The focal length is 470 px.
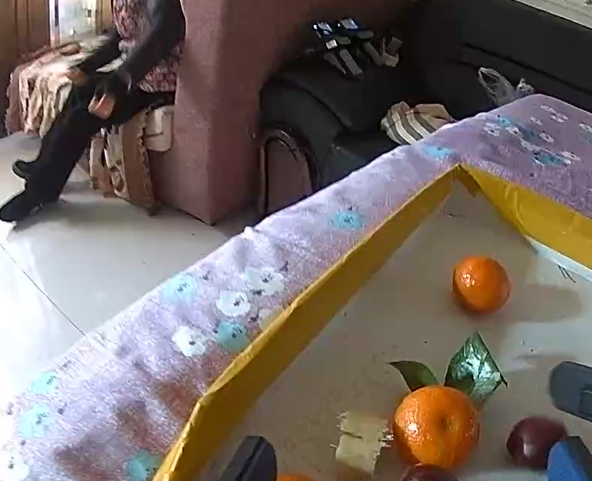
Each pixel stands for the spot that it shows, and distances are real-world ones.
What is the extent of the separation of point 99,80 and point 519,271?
5.081ft

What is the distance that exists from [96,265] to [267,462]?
1.48 metres

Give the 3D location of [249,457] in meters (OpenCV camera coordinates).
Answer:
(-0.011, 0.042, 0.087)

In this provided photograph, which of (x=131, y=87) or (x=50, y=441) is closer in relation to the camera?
(x=50, y=441)

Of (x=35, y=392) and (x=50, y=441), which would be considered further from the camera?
(x=35, y=392)

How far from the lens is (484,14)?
4.637ft

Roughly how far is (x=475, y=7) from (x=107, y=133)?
134.2 centimetres

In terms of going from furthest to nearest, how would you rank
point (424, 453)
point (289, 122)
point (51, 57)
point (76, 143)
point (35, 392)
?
point (51, 57), point (76, 143), point (289, 122), point (35, 392), point (424, 453)

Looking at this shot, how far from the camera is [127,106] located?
148.8 cm

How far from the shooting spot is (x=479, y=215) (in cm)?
33.1

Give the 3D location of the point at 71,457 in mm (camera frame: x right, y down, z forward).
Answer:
(-101, 84, 169)

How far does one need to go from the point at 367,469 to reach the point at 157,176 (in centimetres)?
156.2

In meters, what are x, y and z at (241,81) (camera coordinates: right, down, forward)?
(-0.172, -0.454, 1.302)

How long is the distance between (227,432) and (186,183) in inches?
55.49

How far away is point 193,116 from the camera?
4.465 feet

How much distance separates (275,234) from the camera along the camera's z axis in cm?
30.6

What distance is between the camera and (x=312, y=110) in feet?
4.25

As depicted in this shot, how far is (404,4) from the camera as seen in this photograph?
5.485 feet

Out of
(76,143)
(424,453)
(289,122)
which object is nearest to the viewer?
(424,453)

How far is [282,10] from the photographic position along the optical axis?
124.5 cm

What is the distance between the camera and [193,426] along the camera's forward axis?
15.4 cm

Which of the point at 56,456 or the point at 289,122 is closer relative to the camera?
the point at 56,456
